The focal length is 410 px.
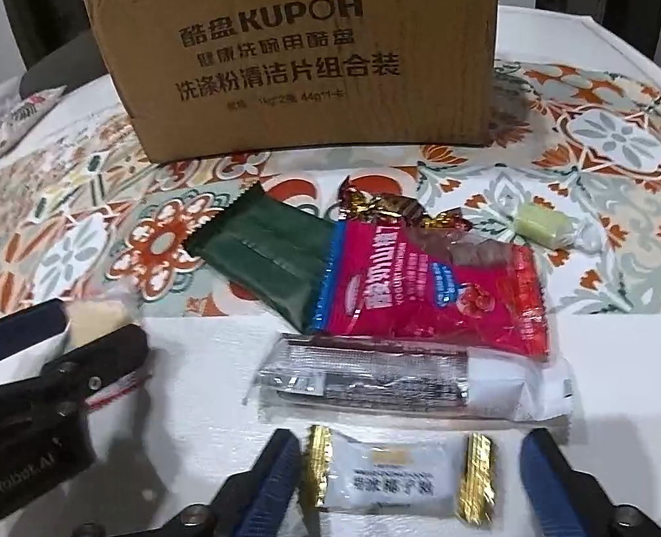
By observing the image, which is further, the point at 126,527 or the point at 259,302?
the point at 259,302

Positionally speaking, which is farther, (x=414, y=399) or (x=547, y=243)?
(x=547, y=243)

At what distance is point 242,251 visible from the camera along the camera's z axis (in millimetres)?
176

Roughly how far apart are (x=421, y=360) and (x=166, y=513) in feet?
0.348

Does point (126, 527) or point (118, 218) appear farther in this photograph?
point (118, 218)

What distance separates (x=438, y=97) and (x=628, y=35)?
321.3cm

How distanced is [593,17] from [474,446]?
369.9 centimetres

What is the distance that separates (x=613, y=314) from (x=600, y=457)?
0.060 m

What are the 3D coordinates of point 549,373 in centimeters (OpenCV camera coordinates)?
(6.8, 3.2, 11.1)

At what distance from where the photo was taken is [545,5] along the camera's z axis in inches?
42.47

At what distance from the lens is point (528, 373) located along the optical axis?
10.8cm

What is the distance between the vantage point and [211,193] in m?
0.234

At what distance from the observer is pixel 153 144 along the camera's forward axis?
0.259m

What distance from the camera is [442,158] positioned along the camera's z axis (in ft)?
0.701

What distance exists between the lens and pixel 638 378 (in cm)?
11.1

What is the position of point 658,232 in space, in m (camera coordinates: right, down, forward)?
(0.159, -0.024, 0.152)

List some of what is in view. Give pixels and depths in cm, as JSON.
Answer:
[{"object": "dark green packet", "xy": [266, 255], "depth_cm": 17.0}, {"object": "pink snack bag", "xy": [438, 285], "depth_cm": 12.5}, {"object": "silver-black bar packet", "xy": [404, 379], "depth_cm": 11.5}, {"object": "pale green candy", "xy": [541, 222], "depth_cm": 15.7}, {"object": "tall cardboard box", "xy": [306, 37], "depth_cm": 18.4}]

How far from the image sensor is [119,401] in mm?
151
